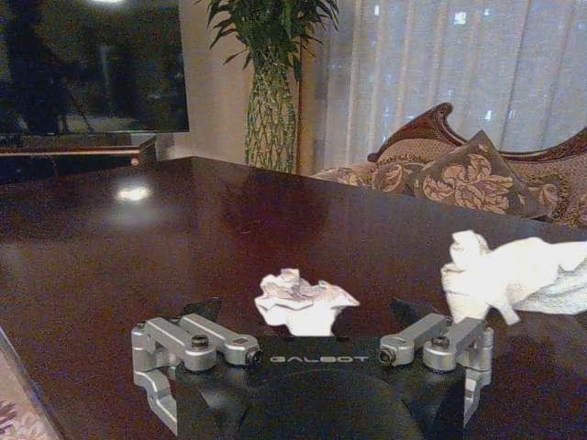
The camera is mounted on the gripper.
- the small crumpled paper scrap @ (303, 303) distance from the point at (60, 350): 0.14 meters
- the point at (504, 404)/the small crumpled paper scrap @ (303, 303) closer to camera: the point at (504, 404)
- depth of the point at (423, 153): 1.57 meters
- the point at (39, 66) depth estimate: 1.94 meters
